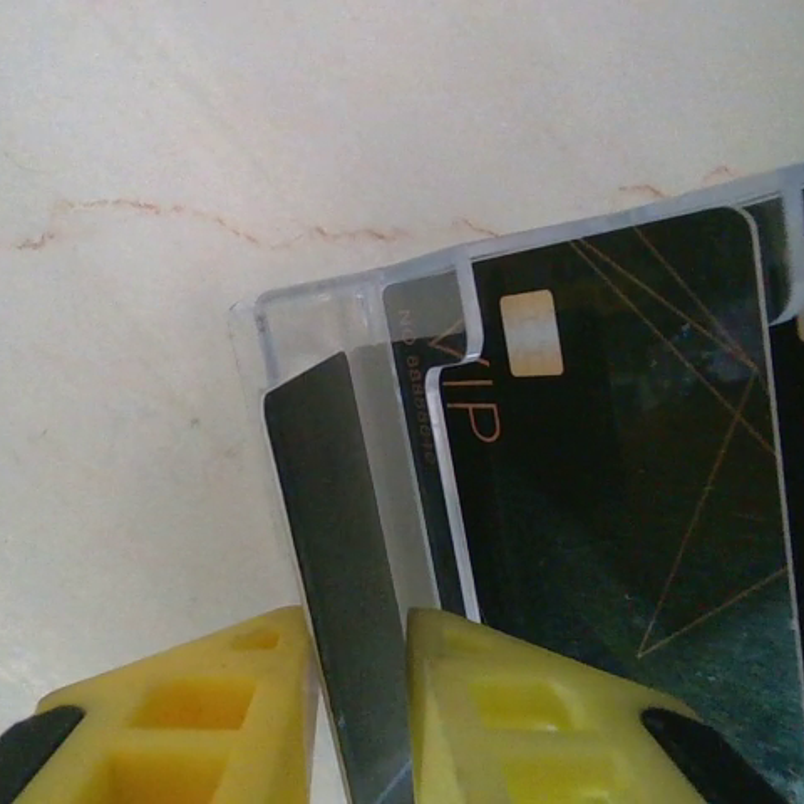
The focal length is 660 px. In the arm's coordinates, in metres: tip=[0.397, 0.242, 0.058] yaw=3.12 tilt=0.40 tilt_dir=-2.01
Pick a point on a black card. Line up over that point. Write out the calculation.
Black card: pixel (329, 486)
Where the gripper would land: (366, 637)
Offset right in the image ≈ -0.005 m
Offset up in the image ≈ 0.023 m
Image right, in the arm's axes = (cos(yaw), sin(yaw)) = (cos(3.12), sin(3.12)) = (-1.000, 0.022)
Image up, in the arm's axes = (-sin(yaw), cos(yaw)) = (-0.022, -1.000)
Move = offset right × image right + offset up × image up = -0.005 × (-1.000, 0.022) + 0.023 × (-0.022, -1.000) = (0.004, -0.023) m
New position = tip + move = (0.397, 0.242) + (0.004, -0.023) = (0.401, 0.219) m
Length of the move = √(0.004² + (-0.023)²) = 0.023 m
Lined up before moving (within 0.02 m)? 0.023 ≥ 0.02, so no
